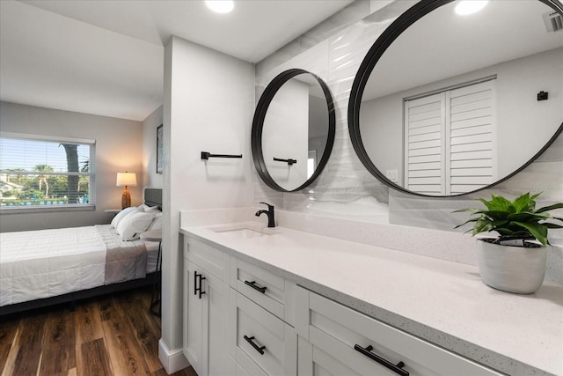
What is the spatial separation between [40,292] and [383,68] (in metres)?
3.14

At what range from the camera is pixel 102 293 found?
8.71 feet

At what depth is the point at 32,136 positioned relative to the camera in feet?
14.0

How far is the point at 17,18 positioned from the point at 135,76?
114 centimetres

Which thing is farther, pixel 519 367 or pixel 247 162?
pixel 247 162

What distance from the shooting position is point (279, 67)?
6.48 feet

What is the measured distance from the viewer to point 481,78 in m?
1.03

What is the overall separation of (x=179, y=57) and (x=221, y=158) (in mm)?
729

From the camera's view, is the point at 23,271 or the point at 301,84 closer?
the point at 301,84

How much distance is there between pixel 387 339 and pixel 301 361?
1.23 ft

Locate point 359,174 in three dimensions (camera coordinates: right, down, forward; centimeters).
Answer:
(42, -7, 146)

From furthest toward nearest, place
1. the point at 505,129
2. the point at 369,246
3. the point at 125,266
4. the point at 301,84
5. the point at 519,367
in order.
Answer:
the point at 125,266 > the point at 301,84 > the point at 369,246 > the point at 505,129 > the point at 519,367

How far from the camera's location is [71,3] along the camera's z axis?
4.95 ft

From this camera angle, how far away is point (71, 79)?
10.3 ft

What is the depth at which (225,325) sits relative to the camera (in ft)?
4.39

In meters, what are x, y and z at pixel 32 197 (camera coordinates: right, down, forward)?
(-4.07, 0.16, 4.42)

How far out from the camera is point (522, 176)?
953 mm

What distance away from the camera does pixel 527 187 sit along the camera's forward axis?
942 millimetres

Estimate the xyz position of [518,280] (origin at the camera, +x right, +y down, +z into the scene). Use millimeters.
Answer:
(656, 256, 747)

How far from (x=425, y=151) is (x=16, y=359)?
2880 millimetres

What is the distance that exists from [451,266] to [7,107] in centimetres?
584

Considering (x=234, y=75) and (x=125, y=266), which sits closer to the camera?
(x=234, y=75)

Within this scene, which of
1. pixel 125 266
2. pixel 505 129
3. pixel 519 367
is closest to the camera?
pixel 519 367
